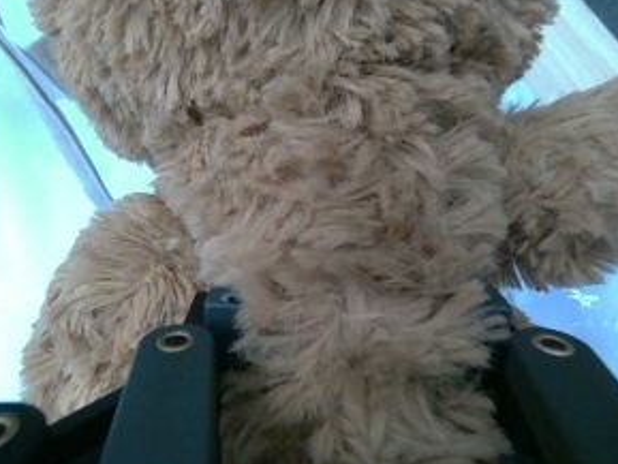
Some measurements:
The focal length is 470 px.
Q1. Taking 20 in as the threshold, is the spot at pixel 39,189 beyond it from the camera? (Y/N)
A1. N.

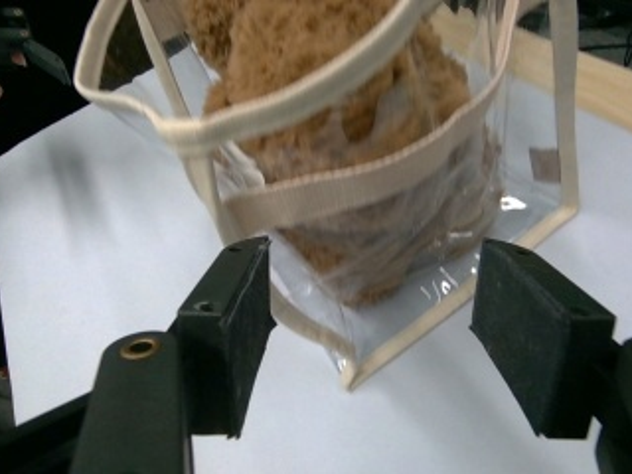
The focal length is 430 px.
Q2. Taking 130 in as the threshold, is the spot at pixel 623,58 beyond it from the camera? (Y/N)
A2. N.

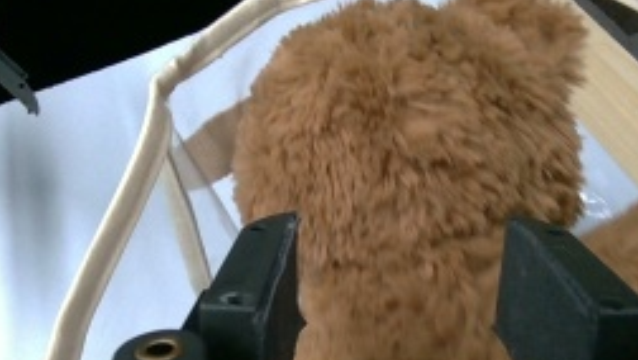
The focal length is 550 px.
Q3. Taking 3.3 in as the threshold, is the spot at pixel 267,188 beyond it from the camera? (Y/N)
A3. Y.

